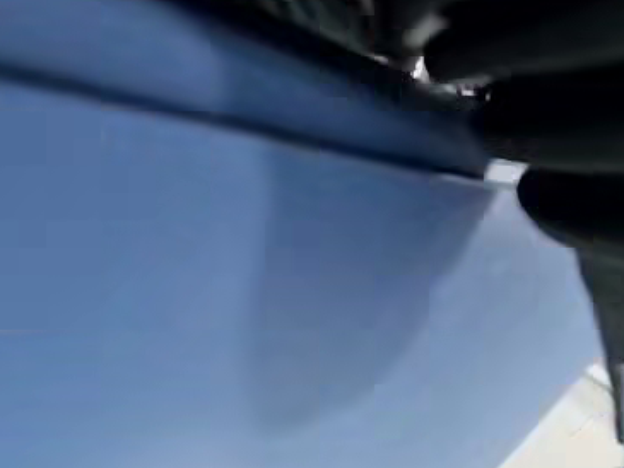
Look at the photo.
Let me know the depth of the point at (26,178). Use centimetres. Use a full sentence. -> The distance between the lens and the point at (26,178) is 4.5 centimeters.
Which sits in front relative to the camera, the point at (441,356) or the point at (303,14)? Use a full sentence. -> Between the point at (441,356) and the point at (303,14), the lens is nearest to the point at (303,14).
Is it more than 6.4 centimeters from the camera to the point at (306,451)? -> Yep
